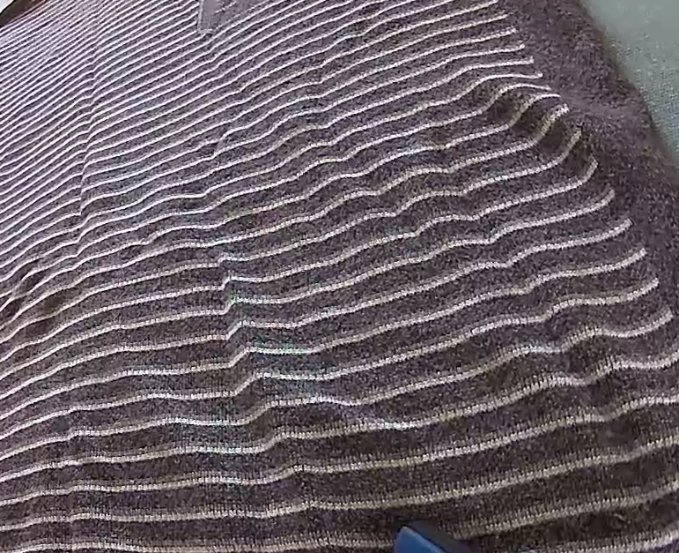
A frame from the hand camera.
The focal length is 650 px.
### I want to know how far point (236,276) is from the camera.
214 mm.

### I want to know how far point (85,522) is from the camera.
183 mm.

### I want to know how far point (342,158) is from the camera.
225 mm.

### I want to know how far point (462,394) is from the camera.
161 mm.

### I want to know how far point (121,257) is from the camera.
244 mm.

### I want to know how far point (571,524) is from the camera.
133 mm.

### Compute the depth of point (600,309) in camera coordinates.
157 mm.

